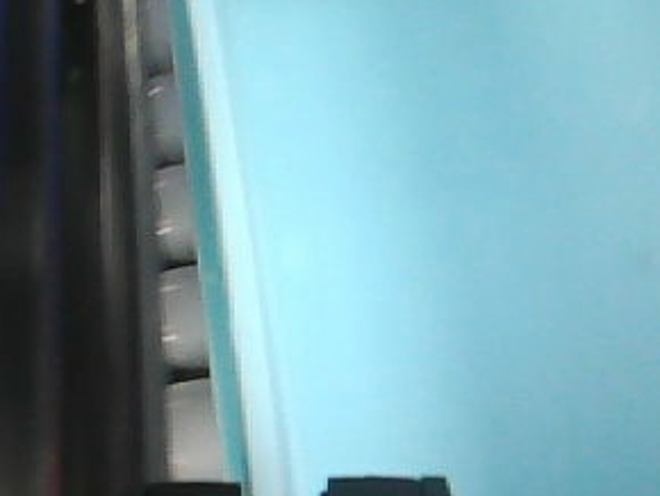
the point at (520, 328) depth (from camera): 24.1 centimetres
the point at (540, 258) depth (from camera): 24.6 centimetres
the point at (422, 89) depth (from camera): 25.7 centimetres
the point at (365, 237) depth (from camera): 24.7 centimetres
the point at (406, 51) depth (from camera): 26.0 centimetres
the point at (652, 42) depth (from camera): 26.4 centimetres
